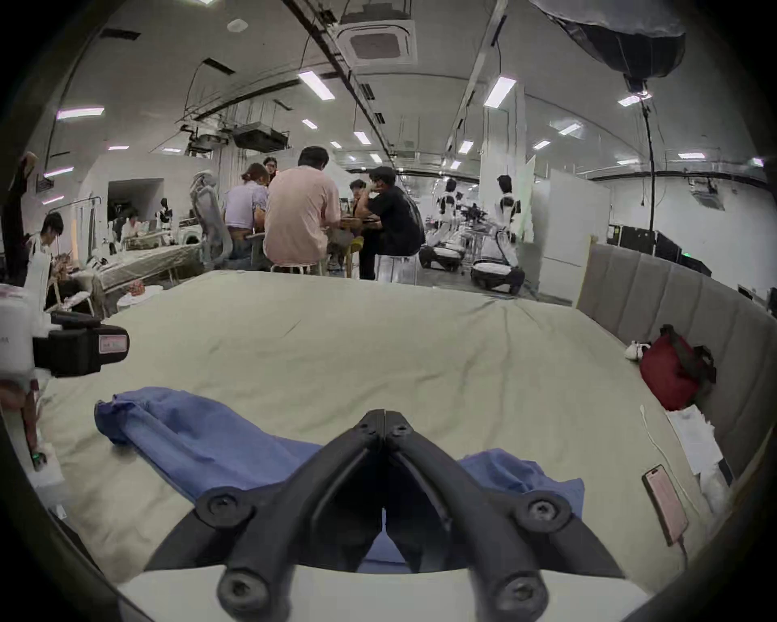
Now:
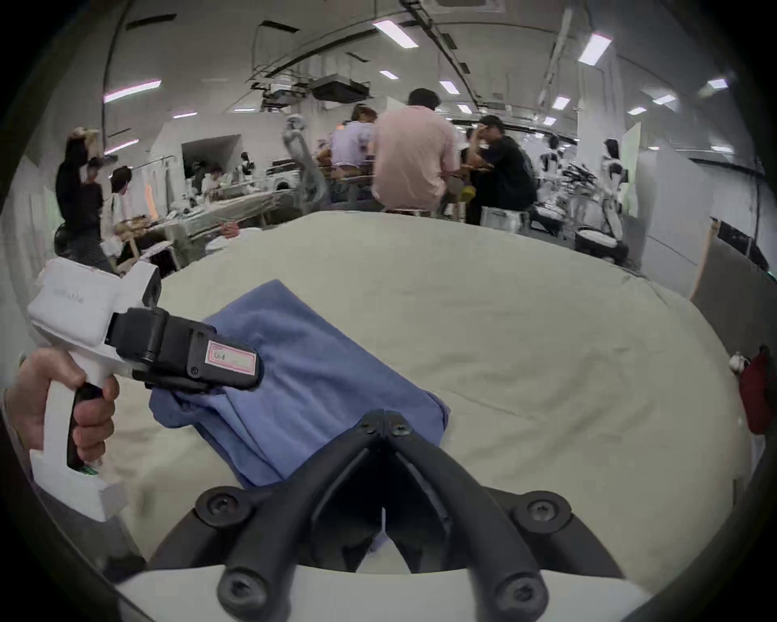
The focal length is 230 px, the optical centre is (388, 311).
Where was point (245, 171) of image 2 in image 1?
[163, 219]
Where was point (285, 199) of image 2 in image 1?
[192, 254]
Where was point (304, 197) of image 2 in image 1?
[209, 253]
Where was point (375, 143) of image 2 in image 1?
[265, 204]
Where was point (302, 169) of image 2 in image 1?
[207, 226]
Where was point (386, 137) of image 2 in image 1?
[272, 199]
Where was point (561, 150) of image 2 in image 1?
[459, 191]
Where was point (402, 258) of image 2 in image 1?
[254, 317]
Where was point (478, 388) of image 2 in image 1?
[256, 413]
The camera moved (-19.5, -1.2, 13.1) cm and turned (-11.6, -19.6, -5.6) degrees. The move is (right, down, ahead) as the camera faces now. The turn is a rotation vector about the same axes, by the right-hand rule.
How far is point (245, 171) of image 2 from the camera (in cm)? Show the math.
Same point in image 1: (163, 219)
Lens distortion: too large to triangulate
Depth by eye: about 418.9 cm
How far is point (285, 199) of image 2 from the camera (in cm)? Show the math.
Same point in image 1: (192, 254)
Lens distortion: too large to triangulate
Depth by eye: about 179.7 cm
